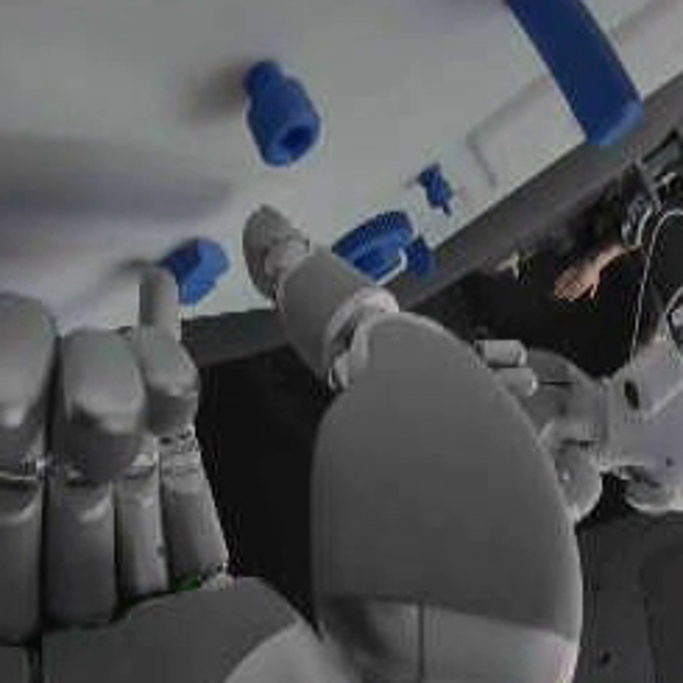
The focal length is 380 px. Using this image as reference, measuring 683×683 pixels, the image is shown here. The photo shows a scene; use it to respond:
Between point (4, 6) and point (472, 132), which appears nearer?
point (4, 6)

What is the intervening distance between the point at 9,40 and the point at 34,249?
69 mm

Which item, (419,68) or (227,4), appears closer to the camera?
(227,4)

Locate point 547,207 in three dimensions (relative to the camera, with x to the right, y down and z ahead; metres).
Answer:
(0.316, -0.157, 0.527)

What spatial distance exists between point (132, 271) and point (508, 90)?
6.88 inches

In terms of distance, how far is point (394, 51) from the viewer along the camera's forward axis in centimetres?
9.0

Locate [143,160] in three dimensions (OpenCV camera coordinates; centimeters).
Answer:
(-5.0, -4.0, 8.5)

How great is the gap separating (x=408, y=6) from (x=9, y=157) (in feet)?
0.310

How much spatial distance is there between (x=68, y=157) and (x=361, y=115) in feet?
0.278

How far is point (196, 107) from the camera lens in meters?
0.069

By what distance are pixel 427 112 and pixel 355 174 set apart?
0.037 metres

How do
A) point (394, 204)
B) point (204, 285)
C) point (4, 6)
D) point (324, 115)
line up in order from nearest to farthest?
1. point (4, 6)
2. point (324, 115)
3. point (204, 285)
4. point (394, 204)

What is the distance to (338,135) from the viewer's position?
0.384ft

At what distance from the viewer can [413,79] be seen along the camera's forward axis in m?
0.107

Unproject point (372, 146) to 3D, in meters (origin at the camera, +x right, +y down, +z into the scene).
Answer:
(0.014, -0.058, 0.137)

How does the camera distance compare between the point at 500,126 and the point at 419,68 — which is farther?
the point at 500,126

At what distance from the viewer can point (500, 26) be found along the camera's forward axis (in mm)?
100

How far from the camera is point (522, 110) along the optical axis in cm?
16.5

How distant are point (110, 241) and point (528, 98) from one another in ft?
0.621

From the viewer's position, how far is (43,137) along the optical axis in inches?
2.04

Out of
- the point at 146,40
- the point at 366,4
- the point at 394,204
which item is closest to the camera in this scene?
the point at 146,40

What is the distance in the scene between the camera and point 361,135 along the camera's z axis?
0.125m

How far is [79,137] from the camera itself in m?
0.057
